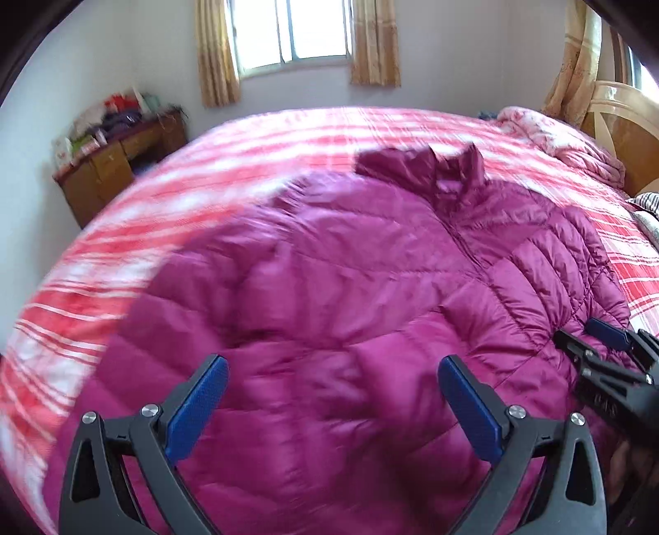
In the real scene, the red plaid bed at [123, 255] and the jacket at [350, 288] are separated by 308 mm, point to point.
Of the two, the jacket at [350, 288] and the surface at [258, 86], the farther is the surface at [258, 86].
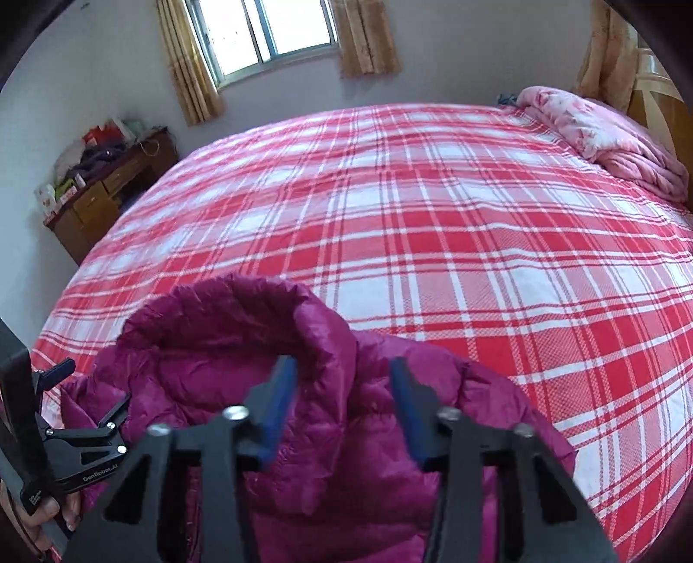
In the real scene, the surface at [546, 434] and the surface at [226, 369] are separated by 201 mm, point to point.
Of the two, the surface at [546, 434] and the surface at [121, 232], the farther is the surface at [121, 232].
